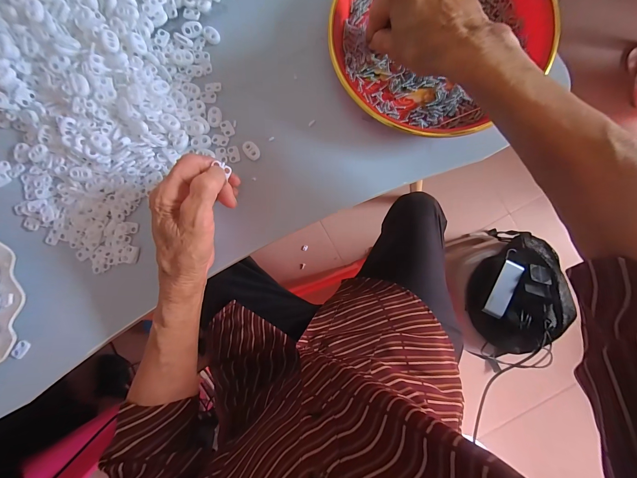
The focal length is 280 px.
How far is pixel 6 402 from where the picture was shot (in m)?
0.296

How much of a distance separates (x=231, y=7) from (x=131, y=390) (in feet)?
1.382

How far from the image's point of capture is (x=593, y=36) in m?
1.046

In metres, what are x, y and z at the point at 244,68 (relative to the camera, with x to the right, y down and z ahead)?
(-0.082, -0.190, 0.309)

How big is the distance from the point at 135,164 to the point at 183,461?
0.999 feet

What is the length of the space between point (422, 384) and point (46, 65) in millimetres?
577

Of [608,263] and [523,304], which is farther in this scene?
[523,304]

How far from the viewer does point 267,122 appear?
30.6 cm

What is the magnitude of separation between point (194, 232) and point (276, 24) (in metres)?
0.258

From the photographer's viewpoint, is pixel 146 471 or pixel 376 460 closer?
pixel 376 460

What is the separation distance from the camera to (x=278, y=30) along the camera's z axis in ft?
1.021

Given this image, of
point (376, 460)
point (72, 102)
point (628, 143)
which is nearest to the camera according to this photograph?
point (628, 143)

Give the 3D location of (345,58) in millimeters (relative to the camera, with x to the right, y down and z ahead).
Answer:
(29, -196, 299)

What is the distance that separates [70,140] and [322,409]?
1.235 feet

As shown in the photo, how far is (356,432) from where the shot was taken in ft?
0.765

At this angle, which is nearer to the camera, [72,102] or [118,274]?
[72,102]

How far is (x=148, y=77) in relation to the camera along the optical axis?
0.978 feet

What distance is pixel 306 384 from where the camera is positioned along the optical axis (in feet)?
0.998

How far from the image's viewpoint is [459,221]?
3.402 feet

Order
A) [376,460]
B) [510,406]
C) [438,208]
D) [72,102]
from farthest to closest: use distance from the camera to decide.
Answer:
[510,406] → [438,208] → [72,102] → [376,460]

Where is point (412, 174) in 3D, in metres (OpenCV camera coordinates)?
(0.101, -0.070, 0.297)

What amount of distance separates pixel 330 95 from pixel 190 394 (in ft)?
1.159

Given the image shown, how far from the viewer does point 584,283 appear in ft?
0.713
